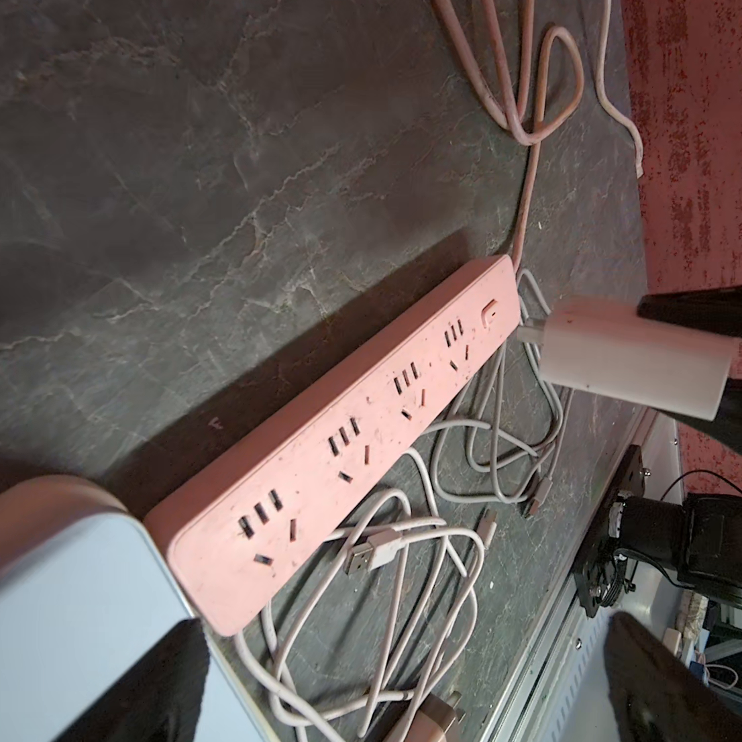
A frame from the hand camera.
gripper move to the white charger block at (630, 358) (L/R, U/D, F/B) (cm) ... right 7.8, then up 2.5, then forward 7.9
the pink power strip z-depth (cm) ... 15.2
